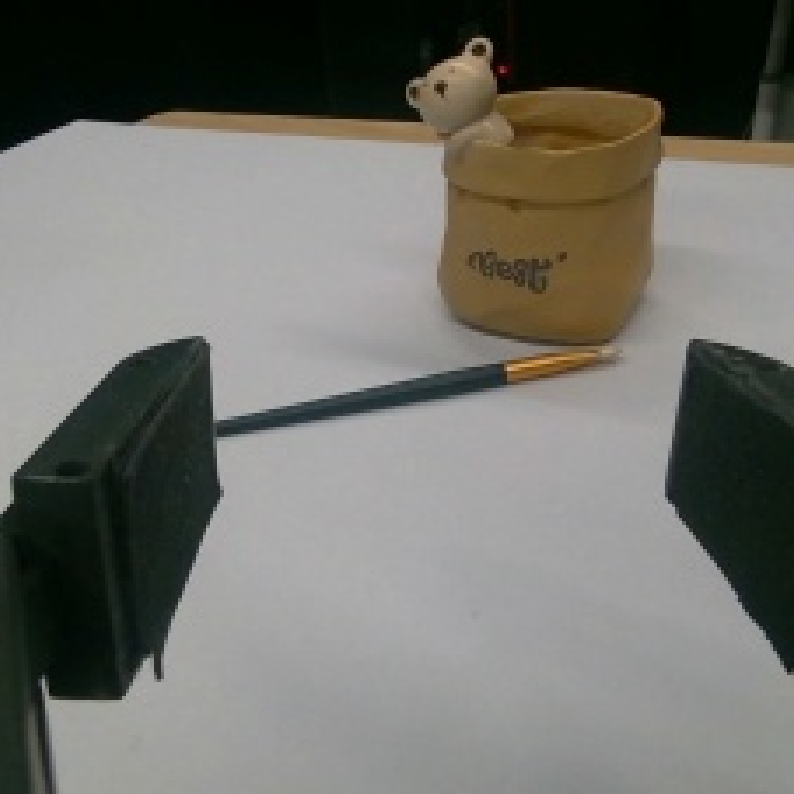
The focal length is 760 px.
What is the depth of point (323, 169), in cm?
49.5
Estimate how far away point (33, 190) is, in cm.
53.7
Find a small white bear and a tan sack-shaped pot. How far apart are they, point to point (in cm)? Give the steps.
Small white bear: pixel (456, 92), depth: about 25.7 cm
Tan sack-shaped pot: pixel (550, 215), depth: about 25.9 cm
Gap across the image: about 5.2 cm
Depth gap = 25.9 - 25.7 = 0.2 cm
Straight-line distance = sqrt(gap across the image^2 + depth gap^2) = sqrt(5.2^2 + 0.2^2) = 5.2 cm
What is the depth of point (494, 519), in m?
0.22
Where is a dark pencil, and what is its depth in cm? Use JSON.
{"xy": [414, 390], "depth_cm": 27.4}
